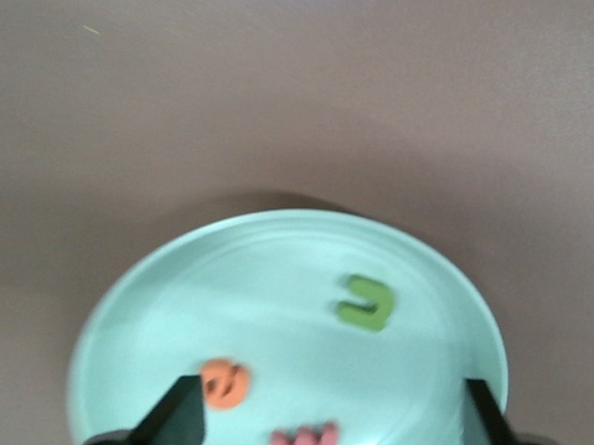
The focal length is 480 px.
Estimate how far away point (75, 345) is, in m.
0.229
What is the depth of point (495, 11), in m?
0.202
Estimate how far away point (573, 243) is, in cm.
24.0
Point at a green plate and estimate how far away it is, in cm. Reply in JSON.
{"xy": [372, 358], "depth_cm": 24.2}
